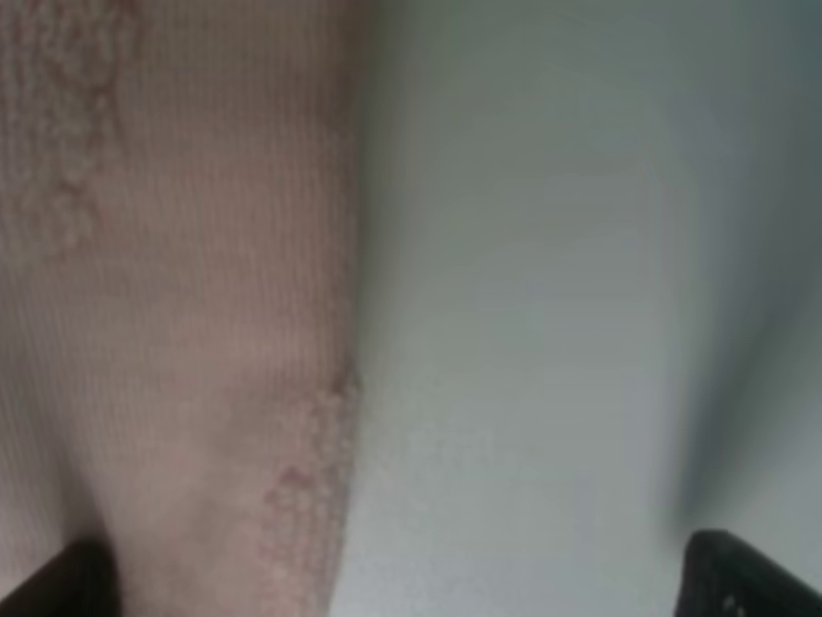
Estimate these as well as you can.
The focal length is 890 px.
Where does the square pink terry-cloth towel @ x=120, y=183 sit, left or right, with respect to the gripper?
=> Left.
